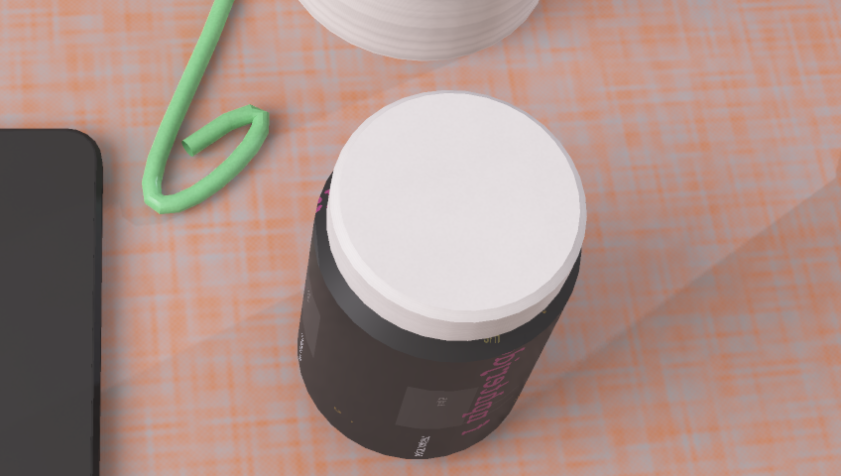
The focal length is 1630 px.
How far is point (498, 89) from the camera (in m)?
0.503
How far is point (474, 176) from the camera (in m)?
0.376
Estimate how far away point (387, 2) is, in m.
0.477
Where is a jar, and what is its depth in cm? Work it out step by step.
Location: (437, 271)
Opposite edges: (309, 255), (569, 295)
Size in pixels = √((569 - 309)² + (295 - 255)²) = 263 px
Real size ≈ 6.2 cm
Depth = focal length × real size / size in pixels = 1630 × 6.2 / 263 = 38.4 cm
